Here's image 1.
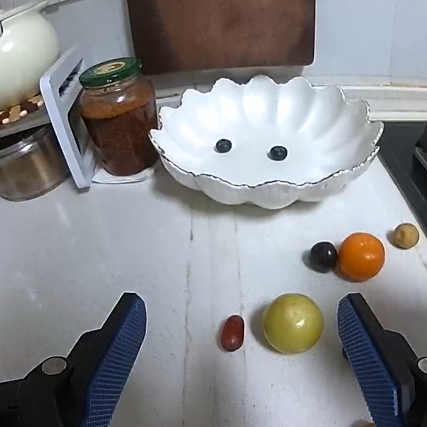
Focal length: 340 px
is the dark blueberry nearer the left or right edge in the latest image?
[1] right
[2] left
[1]
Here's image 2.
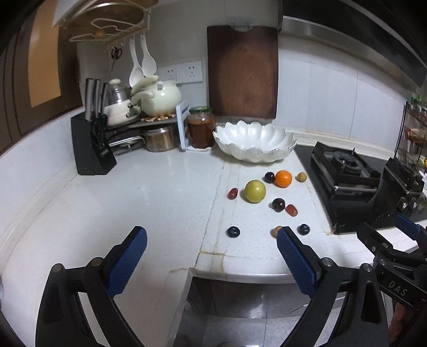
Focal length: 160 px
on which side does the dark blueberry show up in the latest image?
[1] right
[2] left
[1]
